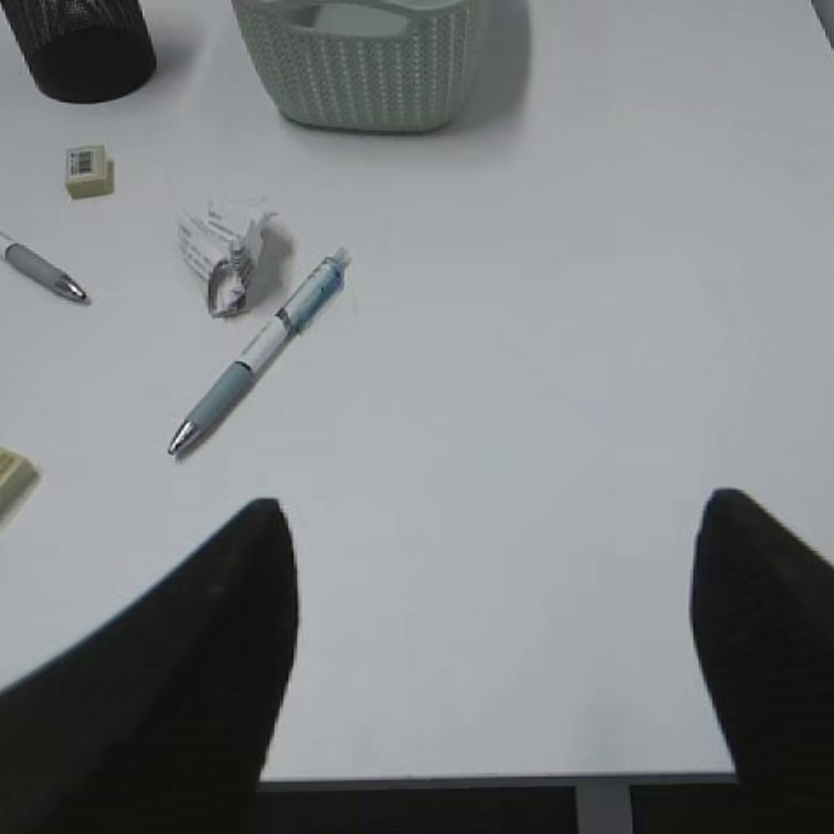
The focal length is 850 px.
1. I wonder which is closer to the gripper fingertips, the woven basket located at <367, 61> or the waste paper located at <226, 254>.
the waste paper
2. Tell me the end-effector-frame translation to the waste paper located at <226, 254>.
left by 132 mm, down by 45 mm, forward by 323 mm
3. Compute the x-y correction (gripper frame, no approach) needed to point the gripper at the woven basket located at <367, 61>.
left by 68 mm, up by 39 mm
